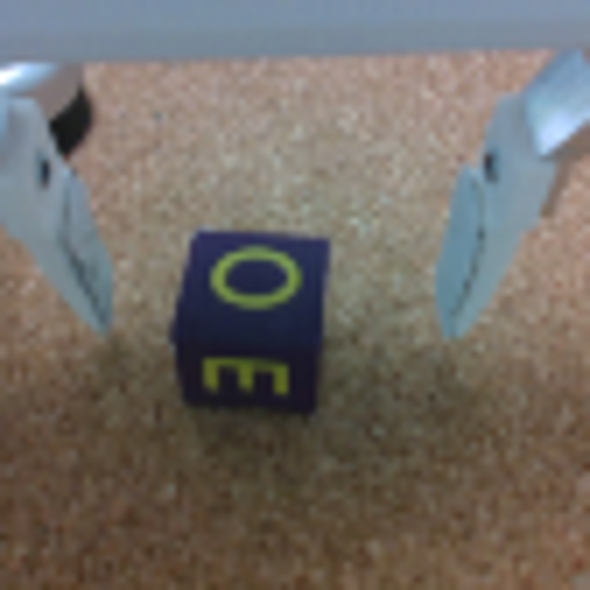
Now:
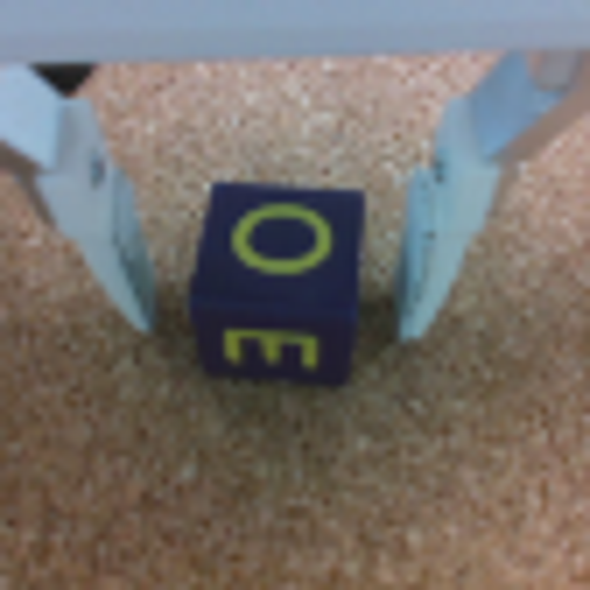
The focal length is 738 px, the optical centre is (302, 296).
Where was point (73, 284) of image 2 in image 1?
[65, 326]
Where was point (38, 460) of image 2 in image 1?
[29, 482]
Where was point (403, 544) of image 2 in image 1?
[366, 554]
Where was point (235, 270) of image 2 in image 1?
[213, 305]
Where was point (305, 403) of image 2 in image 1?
[277, 429]
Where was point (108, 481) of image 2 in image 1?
[95, 500]
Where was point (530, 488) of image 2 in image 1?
[485, 502]
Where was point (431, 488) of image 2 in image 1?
[392, 503]
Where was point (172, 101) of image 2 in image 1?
[158, 162]
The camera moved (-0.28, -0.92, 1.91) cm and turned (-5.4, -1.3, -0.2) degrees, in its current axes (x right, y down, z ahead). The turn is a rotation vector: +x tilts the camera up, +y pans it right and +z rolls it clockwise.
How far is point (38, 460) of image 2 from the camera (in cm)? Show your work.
In image 1: (29, 482)
Lens distortion: small
With the camera's turn undone = (29, 482) rotated by (5.4, 1.3, 0.2) degrees = (52, 407)
Parallax in y = 407 − 460 = -53 px
Pixels from centre = 407 − 296 = 111 px
Depth = (focal length × move down − pixels from centre × move ahead) ÷ parallax = (738 × (-0.92) − 111 × 1.91) ÷ (-53) = (-678.96 − 212.01) ÷ (-53) = -890.97 ÷ (-53) = 16.8 cm
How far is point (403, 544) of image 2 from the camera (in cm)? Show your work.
In image 1: (366, 554)
Lens distortion: small
With the camera's turn undone = (366, 554) rotated by (5.4, 1.3, 0.2) degrees = (380, 479)
Parallax in y = 479 − 544 = -65 px
Pixels from centre = 479 − 296 = 183 px
Depth = (focal length × move down − pixels from centre × move ahead) ÷ parallax = (738 × (-0.92) − 183 × 1.91) ÷ (-65) = (-678.96 − 349.53) ÷ (-65) = -1028.49 ÷ (-65) = 15.8 cm
